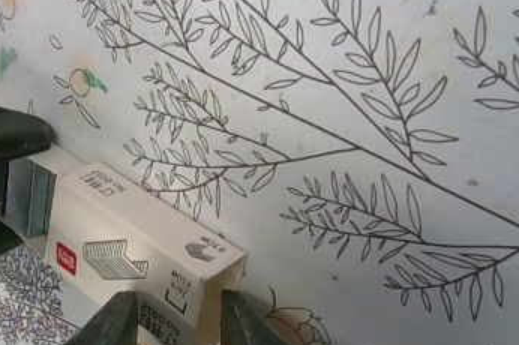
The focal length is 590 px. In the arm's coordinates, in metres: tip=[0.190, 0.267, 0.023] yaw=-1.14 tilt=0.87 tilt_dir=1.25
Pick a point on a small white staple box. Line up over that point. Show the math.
Small white staple box: pixel (114, 237)
Where the gripper would land: (178, 304)
Offset right in the image ≈ -0.017 m
Offset up in the image ≈ 0.015 m
Image right, in the arm's axes = (cos(yaw), sin(yaw)) = (cos(-1.14), sin(-1.14)) = (0.418, -0.909)
Image up, in the arm's axes = (-sin(yaw), cos(yaw)) = (0.909, 0.418)
Move = offset right · image right + offset up · image up = -0.017 · (0.418, -0.909) + 0.015 · (0.909, 0.418) = (0.007, 0.022) m
Target = tip + move = (0.190, 0.267) + (0.007, 0.022) = (0.197, 0.289) m
Length of the move = √(0.007² + 0.022²) = 0.023 m
Lined up before the move (within 0.02 m)? 0.023 ≥ 0.02, so no
